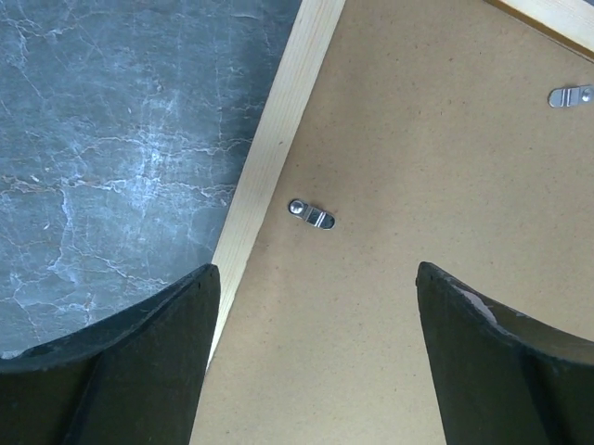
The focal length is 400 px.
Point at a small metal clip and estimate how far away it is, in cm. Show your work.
Pixel: (303, 210)
Edges: (290, 204), (333, 225)
Size in pixels = sqrt((333 - 290)^2 + (225 - 204)^2) = 48 px
True size: about 2.2 cm
Depth = focal length * true size / size in pixels = 400 * 2.2 / 48 = 18.3 cm
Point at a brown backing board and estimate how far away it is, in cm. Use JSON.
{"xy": [546, 198], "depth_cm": 20.1}
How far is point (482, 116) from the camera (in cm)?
18.6
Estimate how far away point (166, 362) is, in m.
0.097
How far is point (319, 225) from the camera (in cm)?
18.6
